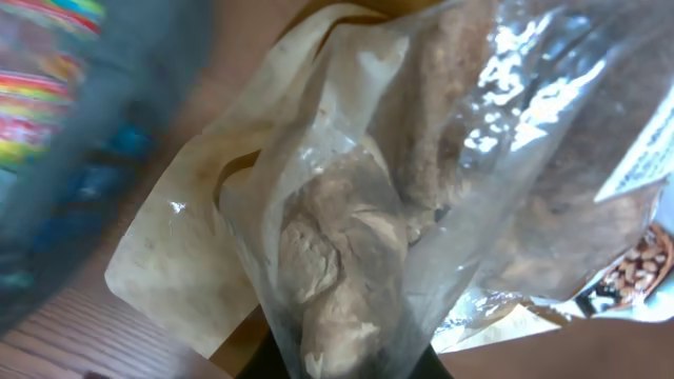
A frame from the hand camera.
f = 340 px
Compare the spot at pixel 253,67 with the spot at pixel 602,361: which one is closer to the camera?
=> the spot at pixel 253,67
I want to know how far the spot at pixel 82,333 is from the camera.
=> around 0.378 meters
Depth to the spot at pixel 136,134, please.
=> around 0.369 meters
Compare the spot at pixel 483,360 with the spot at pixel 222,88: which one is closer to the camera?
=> the spot at pixel 222,88
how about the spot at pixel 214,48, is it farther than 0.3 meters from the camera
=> yes
